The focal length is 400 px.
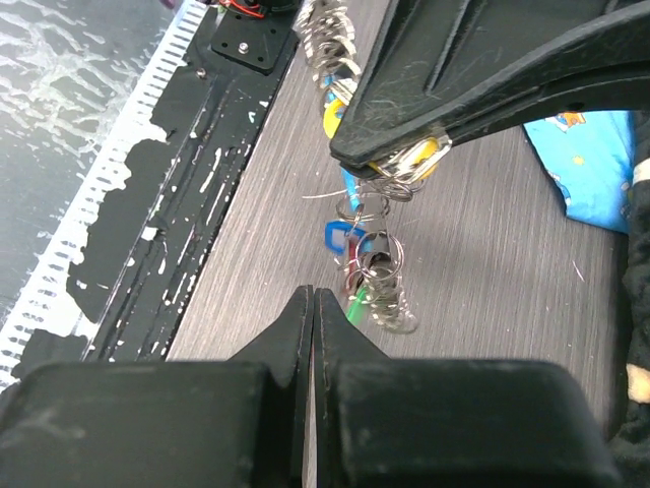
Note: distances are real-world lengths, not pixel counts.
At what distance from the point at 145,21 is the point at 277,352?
1.495 ft

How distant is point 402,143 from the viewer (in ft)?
0.438

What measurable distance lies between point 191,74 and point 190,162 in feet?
0.319

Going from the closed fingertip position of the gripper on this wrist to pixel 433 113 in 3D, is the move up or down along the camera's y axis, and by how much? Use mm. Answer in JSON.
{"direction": "up", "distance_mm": 61}

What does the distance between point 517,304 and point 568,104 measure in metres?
0.321

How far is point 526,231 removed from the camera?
437mm

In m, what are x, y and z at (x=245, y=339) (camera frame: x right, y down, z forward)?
(-0.066, 0.081, 0.357)

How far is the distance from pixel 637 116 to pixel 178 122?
1.735 ft

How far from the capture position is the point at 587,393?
0.401m

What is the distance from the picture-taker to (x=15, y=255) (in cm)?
33.8

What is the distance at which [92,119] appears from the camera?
14.92 inches

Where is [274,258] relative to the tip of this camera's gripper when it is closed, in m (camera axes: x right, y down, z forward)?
(-0.040, -0.008, 0.230)

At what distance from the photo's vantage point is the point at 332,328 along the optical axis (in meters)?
0.100

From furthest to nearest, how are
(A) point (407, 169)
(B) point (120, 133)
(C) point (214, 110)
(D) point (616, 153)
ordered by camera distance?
1. (D) point (616, 153)
2. (C) point (214, 110)
3. (B) point (120, 133)
4. (A) point (407, 169)

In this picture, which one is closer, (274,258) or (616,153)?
(274,258)

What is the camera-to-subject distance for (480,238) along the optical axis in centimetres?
42.5

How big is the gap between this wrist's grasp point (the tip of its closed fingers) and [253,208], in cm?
25.3

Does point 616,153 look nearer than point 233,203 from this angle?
No

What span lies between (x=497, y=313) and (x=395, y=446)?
0.418m

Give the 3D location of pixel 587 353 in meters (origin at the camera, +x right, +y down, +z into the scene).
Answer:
(0.280, 0.109, 0.412)

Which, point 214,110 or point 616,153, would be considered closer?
point 214,110

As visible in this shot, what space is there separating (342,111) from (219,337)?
26.2 cm

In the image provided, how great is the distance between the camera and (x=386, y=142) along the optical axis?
13.2 centimetres

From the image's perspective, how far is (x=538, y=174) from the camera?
0.459 meters

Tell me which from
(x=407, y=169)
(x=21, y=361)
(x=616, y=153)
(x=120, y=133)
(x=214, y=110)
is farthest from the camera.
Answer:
(x=616, y=153)

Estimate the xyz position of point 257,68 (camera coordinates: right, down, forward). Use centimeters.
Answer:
(-6.6, -19.1, 42.3)

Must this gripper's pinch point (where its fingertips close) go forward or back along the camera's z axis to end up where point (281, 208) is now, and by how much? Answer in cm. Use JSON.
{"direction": "forward", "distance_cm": 24.4}
